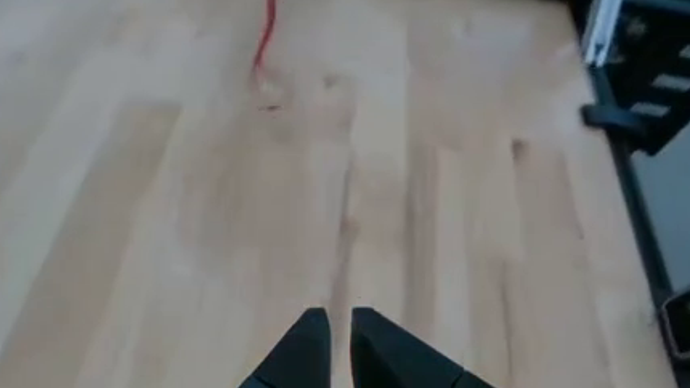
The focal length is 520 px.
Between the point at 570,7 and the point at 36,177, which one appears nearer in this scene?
the point at 36,177

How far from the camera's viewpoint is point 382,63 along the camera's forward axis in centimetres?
50.5

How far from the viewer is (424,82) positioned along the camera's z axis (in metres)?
0.498

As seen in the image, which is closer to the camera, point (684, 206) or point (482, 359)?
point (482, 359)

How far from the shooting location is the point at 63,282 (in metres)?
0.303

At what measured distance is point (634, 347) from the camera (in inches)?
14.27

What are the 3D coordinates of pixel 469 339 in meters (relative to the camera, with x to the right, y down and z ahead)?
(0.080, 0.094, 0.340)

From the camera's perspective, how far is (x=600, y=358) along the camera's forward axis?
352 millimetres

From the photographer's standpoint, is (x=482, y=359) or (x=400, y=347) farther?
(x=482, y=359)

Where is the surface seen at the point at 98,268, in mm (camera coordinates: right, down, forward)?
(-157, 47, 314)

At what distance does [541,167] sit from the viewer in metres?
0.457

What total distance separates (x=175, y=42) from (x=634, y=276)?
42.1 cm

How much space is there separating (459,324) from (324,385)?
29.1cm

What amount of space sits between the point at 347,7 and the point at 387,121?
16.5cm

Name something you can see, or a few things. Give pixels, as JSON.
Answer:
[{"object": "red band", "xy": [270, 8]}]

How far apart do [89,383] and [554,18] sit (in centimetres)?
58.8

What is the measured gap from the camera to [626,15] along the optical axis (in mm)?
639

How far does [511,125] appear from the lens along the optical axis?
483mm
